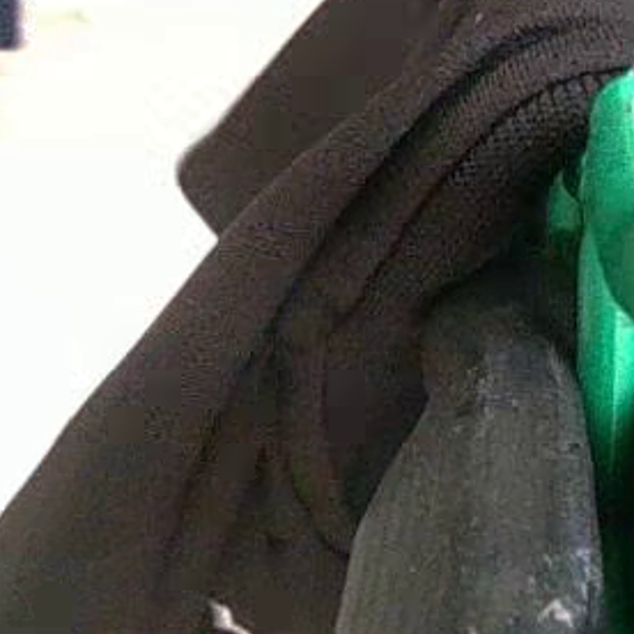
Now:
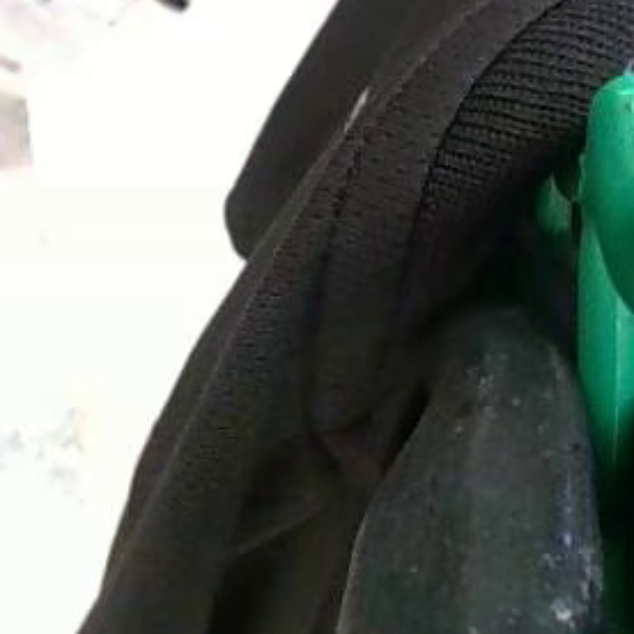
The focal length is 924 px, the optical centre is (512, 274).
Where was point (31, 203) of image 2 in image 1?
[156, 141]
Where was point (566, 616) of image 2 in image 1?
on the gripper
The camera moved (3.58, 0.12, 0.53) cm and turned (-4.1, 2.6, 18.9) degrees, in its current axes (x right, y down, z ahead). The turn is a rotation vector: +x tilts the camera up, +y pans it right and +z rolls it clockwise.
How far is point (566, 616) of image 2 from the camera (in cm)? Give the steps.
Same point in image 1: it moves with the camera, so can't triangulate
Estimated depth ≈ 5.3 cm
